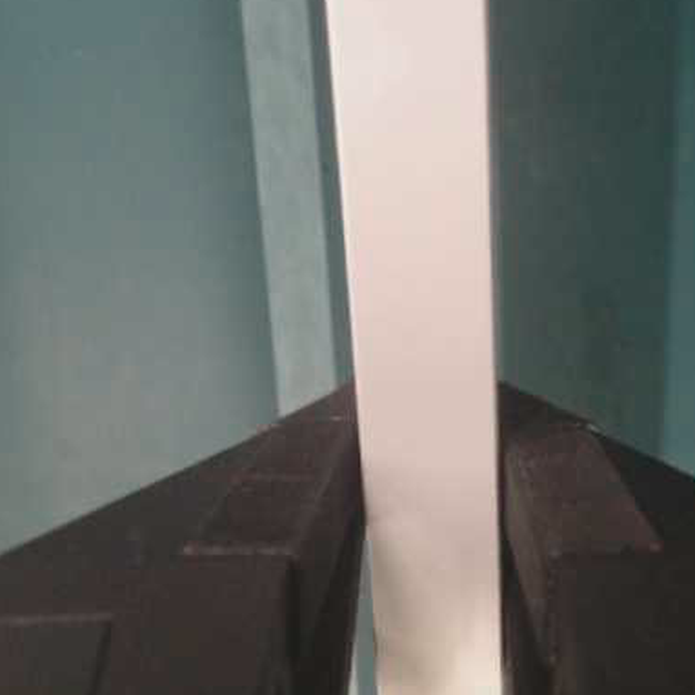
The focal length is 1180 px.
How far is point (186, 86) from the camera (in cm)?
21.4
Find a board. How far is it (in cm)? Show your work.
Position in the image: (415, 173)
Edge pixels: (352, 328), (494, 323)
Size in the image = √((494 - 352)² + (328 - 323)²) = 142 px
Real size ≈ 1.4 cm
Distance = focal length × real size / size in the image = 1180 × 1.4 / 142 = 11.6 cm
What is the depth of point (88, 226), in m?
0.225
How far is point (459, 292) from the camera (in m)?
0.119
